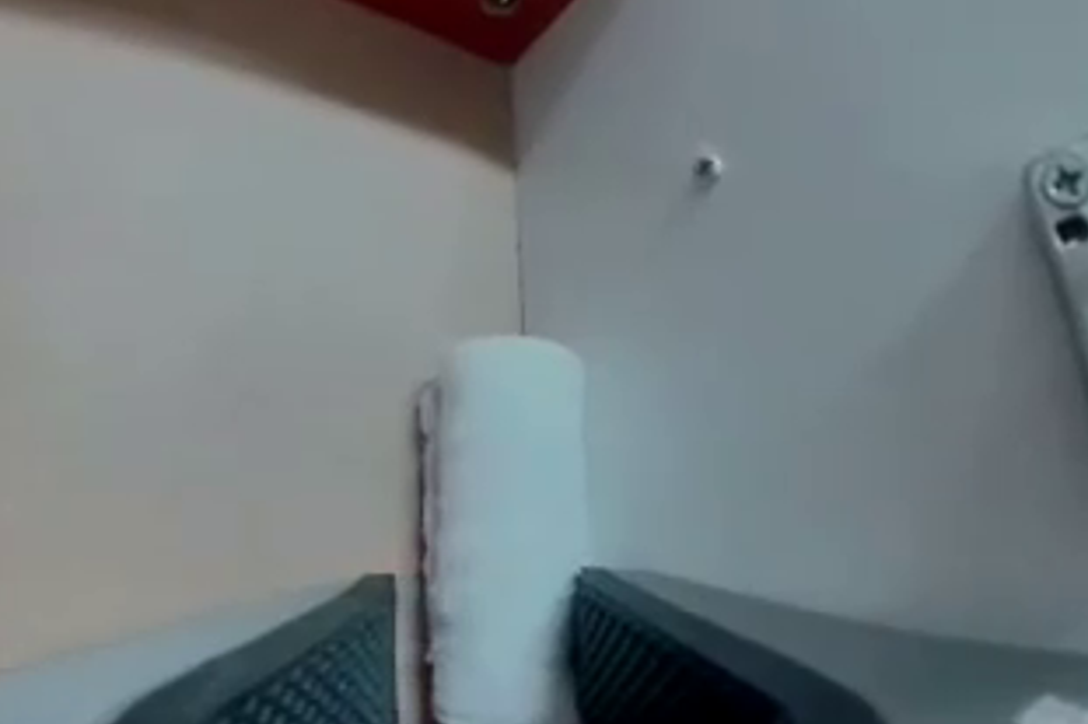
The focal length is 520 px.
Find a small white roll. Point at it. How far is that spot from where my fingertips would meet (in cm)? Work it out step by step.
Where the fingertips would meet: at (520, 561), depth ≈ 11.0 cm
Small white roll: at (505, 484), depth ≈ 10.2 cm
Ahead = object depth - fingertip depth = 10.2 - 11.0 = -0.8 cm
Right of the fingertips ≈ -0.4 cm
Down from the fingertips ≈ -2.0 cm
Total distance = √(ahead² + right² + down²) = √((-0.8)² + (-0.4)² + (-2.0)²) = 2.2 cm
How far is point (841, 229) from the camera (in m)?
0.076
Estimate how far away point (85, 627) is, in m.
0.089
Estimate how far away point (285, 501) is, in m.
0.100
